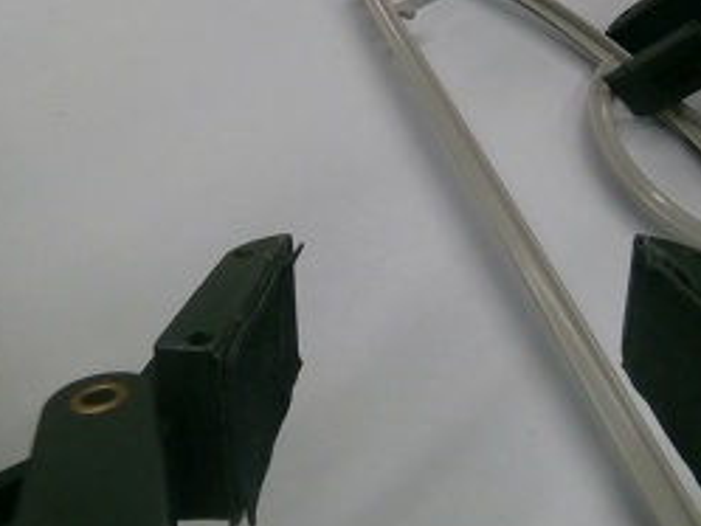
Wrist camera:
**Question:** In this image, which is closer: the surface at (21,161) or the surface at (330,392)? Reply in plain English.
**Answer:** Of the surface at (21,161) and the surface at (330,392), nearest the camera position is the surface at (330,392).

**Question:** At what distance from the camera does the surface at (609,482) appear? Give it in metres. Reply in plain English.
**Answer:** The range from the camera to the surface at (609,482) is 0.161 metres.

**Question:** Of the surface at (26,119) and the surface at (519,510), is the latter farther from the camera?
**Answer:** no

